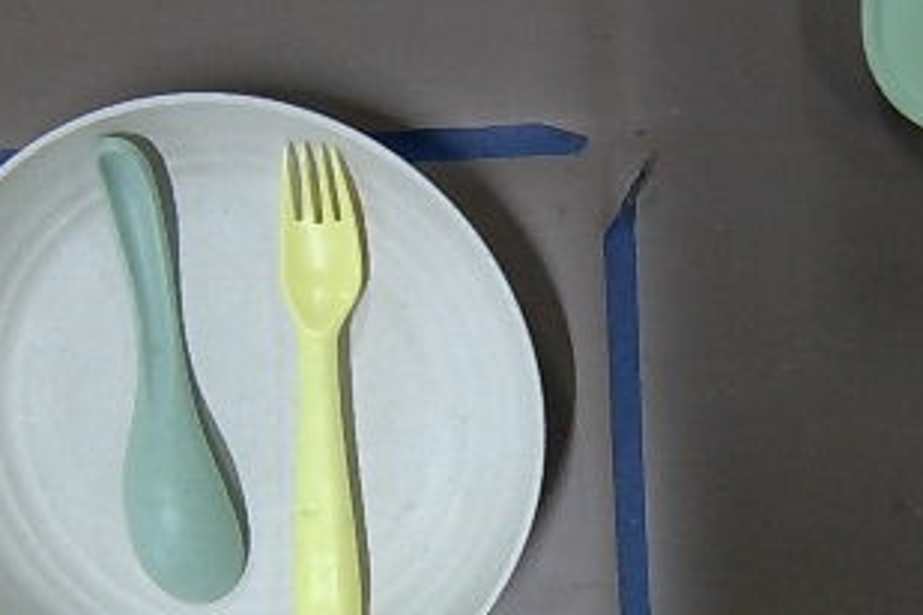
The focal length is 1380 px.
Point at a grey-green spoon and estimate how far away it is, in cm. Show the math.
Position in the image: (177, 491)
Opposite edges: (101, 143), (203, 601)
Apparent size = sqrt((203 - 101)**2 + (601 - 143)**2) = 469 px
Actual size ~ 15.5 cm
Depth = focal length * actual size / apparent size = 1380 * 15.5 / 469 = 45.6 cm
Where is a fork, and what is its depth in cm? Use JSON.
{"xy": [324, 246], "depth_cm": 44.2}
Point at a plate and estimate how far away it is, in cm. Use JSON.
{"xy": [19, 341], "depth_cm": 45.6}
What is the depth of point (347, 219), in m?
0.440
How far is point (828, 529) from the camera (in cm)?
46.7
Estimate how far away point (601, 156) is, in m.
0.447
